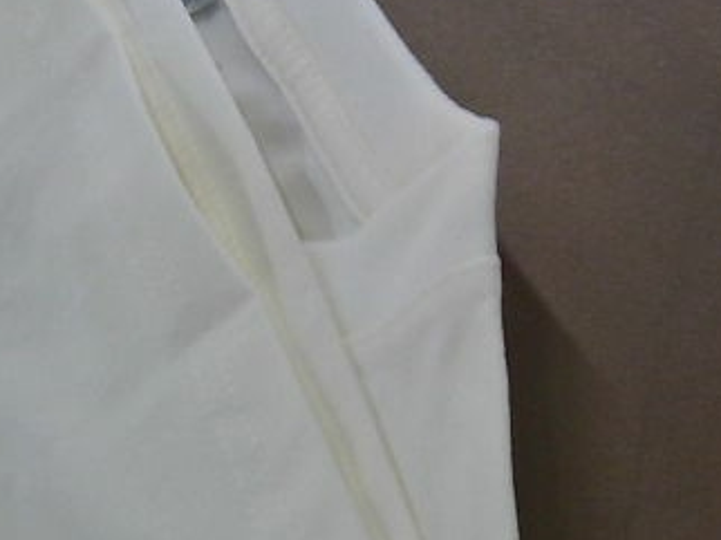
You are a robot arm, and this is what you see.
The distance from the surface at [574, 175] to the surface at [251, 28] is 77 mm.
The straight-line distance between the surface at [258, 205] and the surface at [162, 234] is 23 mm.
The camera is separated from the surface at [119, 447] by 231 mm.
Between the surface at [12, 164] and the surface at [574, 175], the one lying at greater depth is the surface at [12, 164].
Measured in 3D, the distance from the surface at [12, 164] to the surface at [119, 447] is 70 mm.
